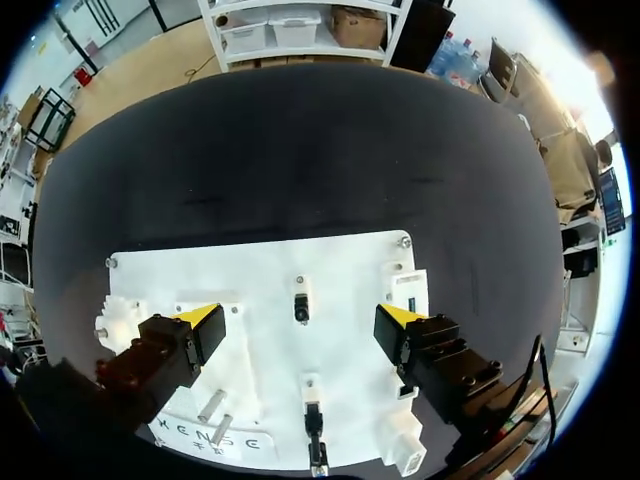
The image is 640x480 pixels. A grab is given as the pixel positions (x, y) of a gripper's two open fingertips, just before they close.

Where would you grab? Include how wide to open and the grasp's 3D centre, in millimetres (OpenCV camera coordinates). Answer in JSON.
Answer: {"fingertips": [[279, 304], [323, 302]], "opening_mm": 31, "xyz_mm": [-4, 49, 143]}

